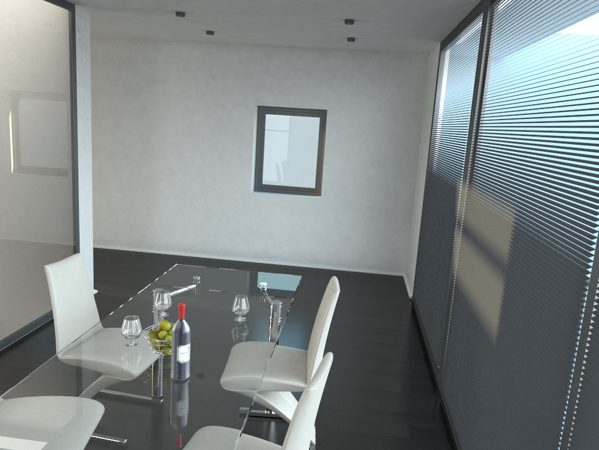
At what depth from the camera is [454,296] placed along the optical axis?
11.5 feet

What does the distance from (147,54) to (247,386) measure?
5401 millimetres

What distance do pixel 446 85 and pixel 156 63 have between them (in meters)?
3.67

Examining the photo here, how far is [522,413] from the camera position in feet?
6.68

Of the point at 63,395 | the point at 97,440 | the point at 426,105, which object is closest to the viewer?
the point at 97,440

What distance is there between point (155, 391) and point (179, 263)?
4543mm

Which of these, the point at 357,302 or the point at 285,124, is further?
the point at 285,124

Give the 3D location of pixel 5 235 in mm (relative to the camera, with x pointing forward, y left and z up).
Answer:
(3863, 2189, -81)

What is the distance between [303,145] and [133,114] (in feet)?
7.22

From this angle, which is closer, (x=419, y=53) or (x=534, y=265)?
(x=534, y=265)

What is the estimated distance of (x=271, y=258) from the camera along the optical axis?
6.77 meters

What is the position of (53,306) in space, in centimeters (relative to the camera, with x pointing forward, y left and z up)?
(286, 136, -45)

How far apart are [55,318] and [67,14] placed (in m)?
2.84

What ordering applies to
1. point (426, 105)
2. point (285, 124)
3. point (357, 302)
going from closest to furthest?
point (357, 302) → point (426, 105) → point (285, 124)

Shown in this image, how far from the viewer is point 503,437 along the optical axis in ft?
7.32

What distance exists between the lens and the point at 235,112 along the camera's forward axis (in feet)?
21.2

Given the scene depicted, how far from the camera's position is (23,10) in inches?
152

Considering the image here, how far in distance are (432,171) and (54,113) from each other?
3411mm

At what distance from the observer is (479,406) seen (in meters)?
2.65

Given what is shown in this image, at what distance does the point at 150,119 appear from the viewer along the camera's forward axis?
6612 millimetres

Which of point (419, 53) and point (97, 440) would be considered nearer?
point (97, 440)

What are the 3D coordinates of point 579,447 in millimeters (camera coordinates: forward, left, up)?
(1548, -835, -664)

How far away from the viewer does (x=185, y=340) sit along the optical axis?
2.13 metres
